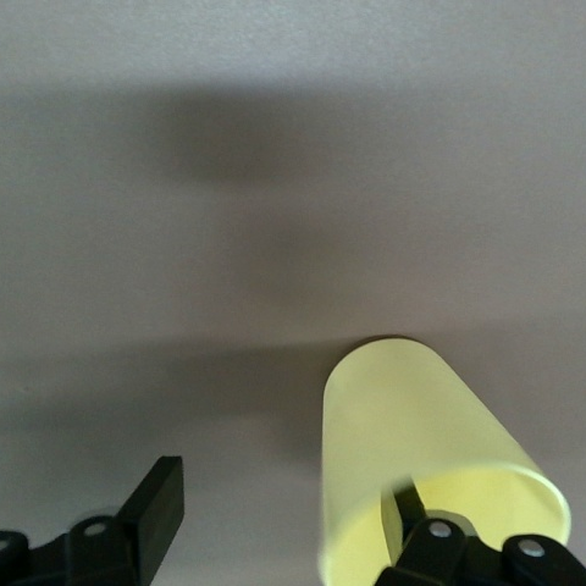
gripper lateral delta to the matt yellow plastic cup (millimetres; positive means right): +39
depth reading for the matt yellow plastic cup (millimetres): 148
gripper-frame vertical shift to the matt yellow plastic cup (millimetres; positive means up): +25
